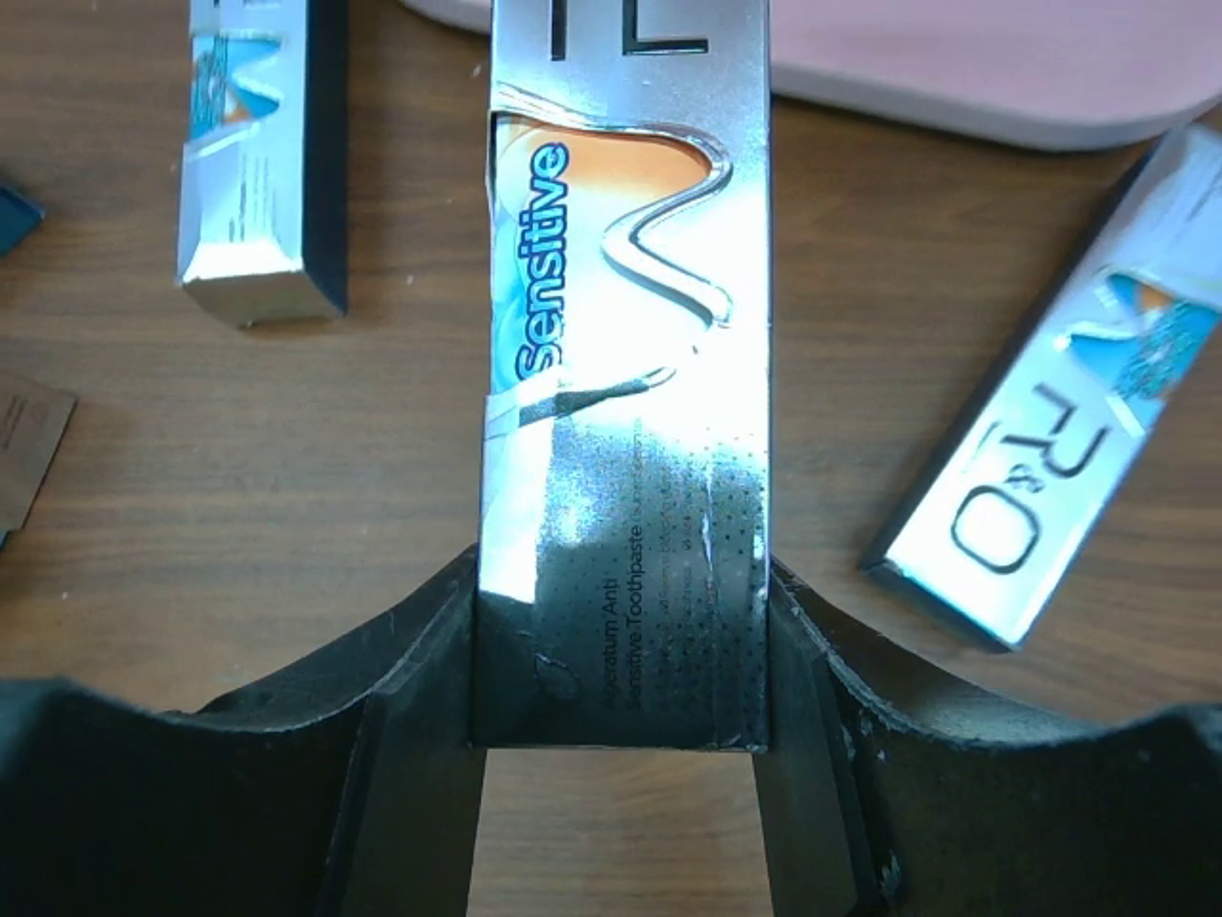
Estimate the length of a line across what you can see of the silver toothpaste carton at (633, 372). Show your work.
Actual size ≈ 4.4 cm
Edge pixels: (490, 371), (767, 374)
Size in pixels = √((767 - 490)² + (374 - 371)²) = 277 px
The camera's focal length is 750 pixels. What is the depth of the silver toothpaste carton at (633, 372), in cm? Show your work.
Depth = focal length · actual size / size in pixels = 750 · 4.4 / 277 = 11.9 cm
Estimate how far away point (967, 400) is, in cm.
27.7
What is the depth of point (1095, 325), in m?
0.240
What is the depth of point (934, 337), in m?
0.283
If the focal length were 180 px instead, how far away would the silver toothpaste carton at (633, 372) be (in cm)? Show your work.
Depth = focal length · actual size / size in pixels = 180 · 4.4 / 277 = 2.9 cm
